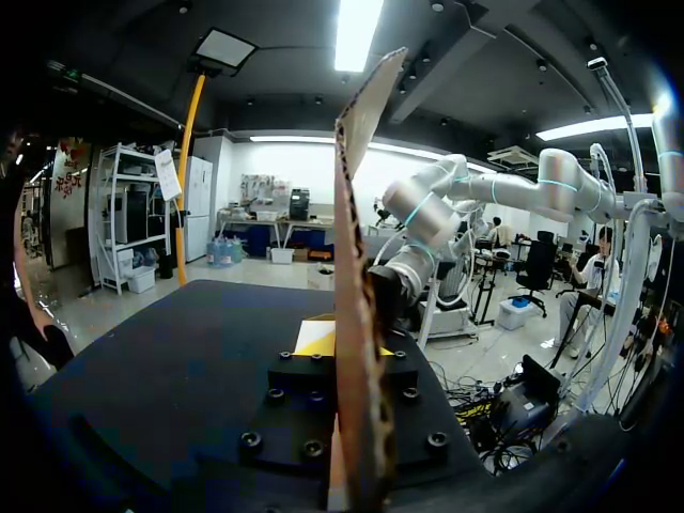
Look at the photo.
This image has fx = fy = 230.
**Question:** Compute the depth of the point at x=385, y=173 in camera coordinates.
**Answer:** 478 cm.

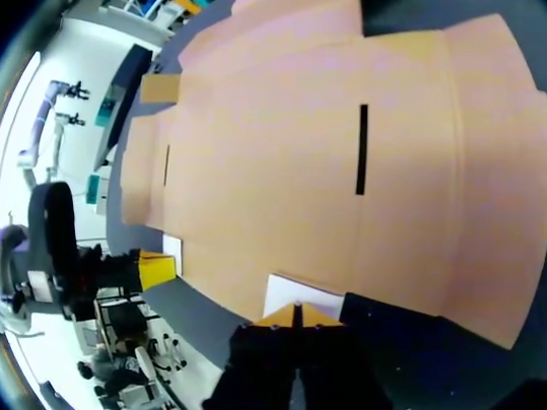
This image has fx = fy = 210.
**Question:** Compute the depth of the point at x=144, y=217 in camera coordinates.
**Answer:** 23 cm.

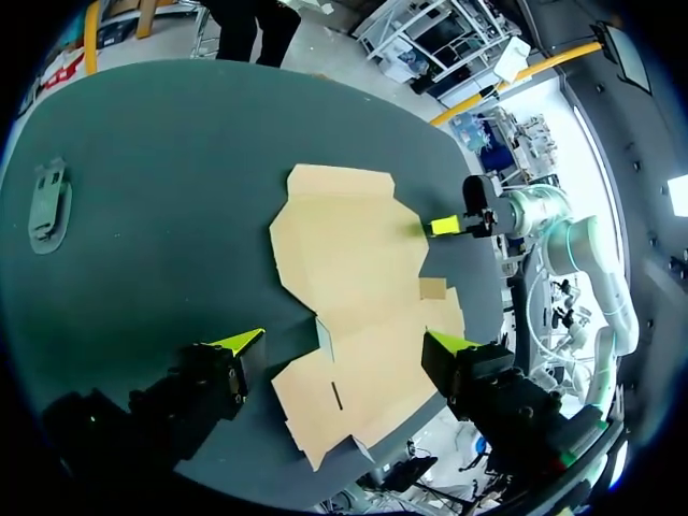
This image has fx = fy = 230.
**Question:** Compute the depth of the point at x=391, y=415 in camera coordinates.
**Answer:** 27 cm.

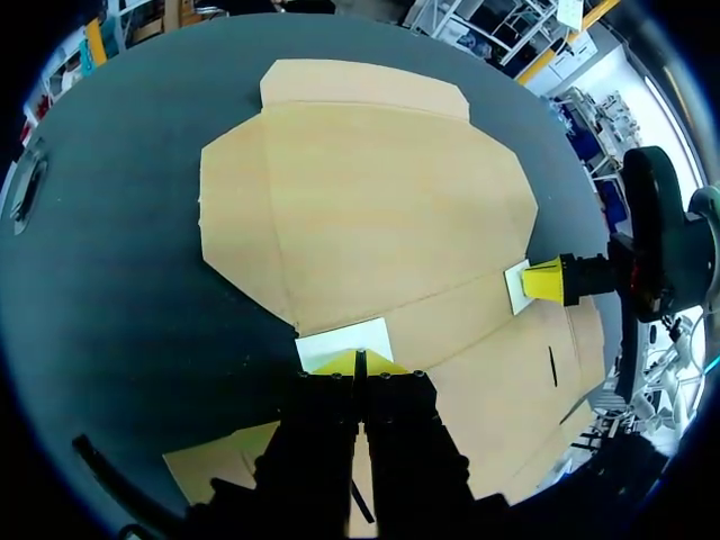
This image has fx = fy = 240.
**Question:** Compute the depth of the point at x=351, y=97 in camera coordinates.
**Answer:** 14 cm.

